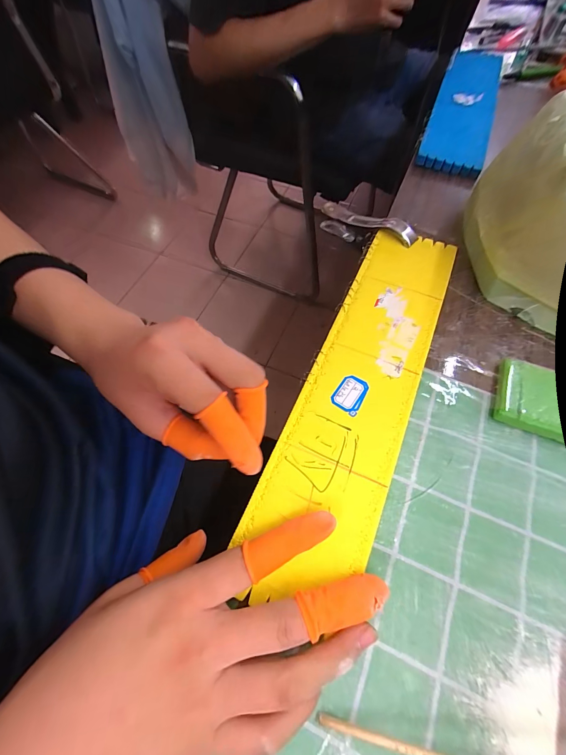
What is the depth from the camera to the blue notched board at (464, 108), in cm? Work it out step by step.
Opposite edges: (475, 51), (447, 174)
Physical size parallel to the image plane ≈ 18.8 cm
Size in the image = sqrt((475 - 447)^2 + (174 - 51)^2) = 126 px
Focal length ≈ 320 px
Depth = focal length * physical size / size in the image = 320 * 18.8 / 126 = 47.7 cm
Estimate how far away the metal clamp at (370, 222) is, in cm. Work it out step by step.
Opposite edges: (323, 205), (417, 238)
Physical size parallel to the image plane ≈ 11.2 cm
Size in the image = sqrt((417 - 323)^2 + (238 - 205)^2) = 100 px
Depth = focal length * physical size / size in the image = 320 * 11.2 / 100 = 35.8 cm
